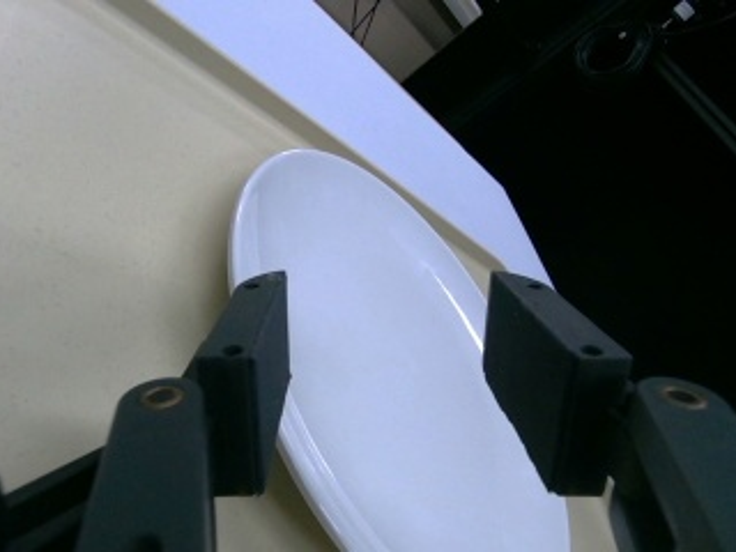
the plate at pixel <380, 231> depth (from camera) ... 25.6 centimetres
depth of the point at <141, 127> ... 17.0 centimetres
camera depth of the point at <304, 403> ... 16.2 centimetres
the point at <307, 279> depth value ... 19.9 centimetres
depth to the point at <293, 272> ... 19.3 centimetres
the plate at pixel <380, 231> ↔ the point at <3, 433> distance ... 18.8 centimetres
